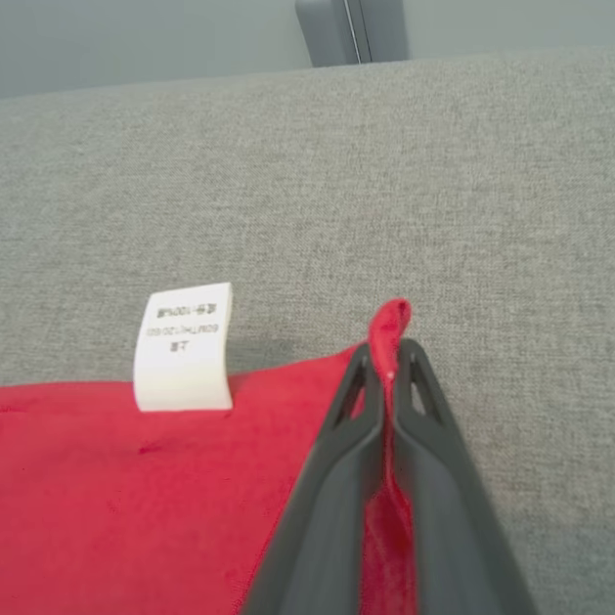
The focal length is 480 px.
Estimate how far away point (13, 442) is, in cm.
14.1
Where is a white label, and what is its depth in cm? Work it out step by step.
Position in the image: (183, 348)
Edges: (182, 288), (182, 410)
Size in the image = 410 - 288 = 122 px
True size: about 3.2 cm
Distance from the camera = focal length * true size / size in the image = 480 * 3.2 / 122 = 12.6 cm
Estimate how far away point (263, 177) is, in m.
0.191
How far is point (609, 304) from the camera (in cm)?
14.4
